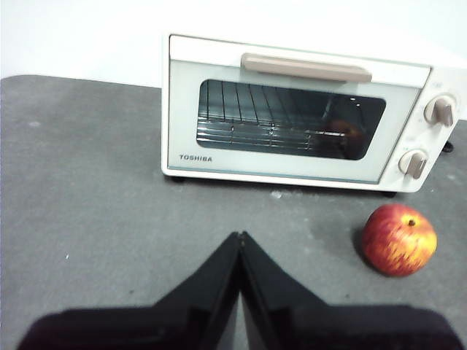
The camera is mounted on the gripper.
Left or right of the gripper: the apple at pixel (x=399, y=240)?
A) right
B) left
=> A) right
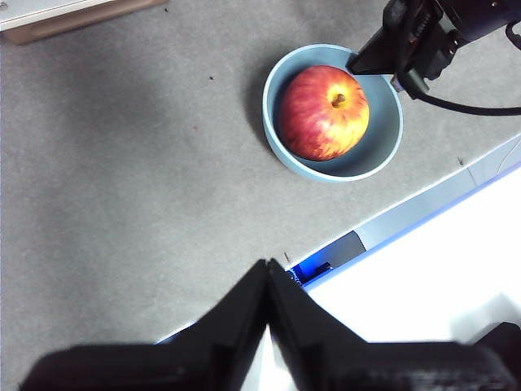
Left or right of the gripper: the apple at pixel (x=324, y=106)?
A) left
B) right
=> B) right
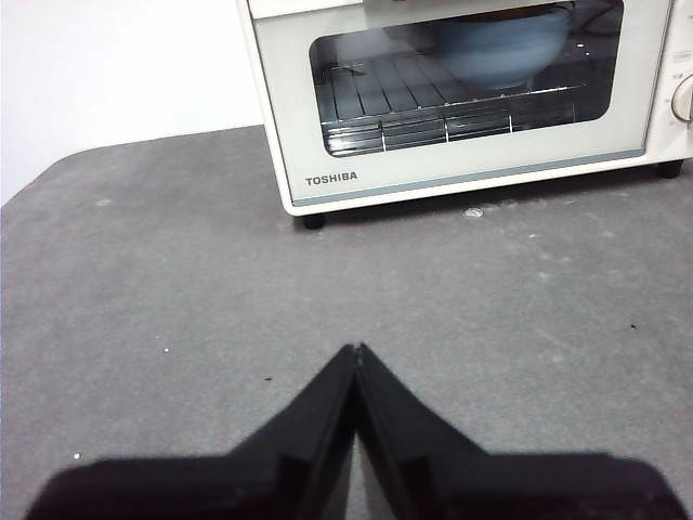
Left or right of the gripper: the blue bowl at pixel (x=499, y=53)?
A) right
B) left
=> A) right
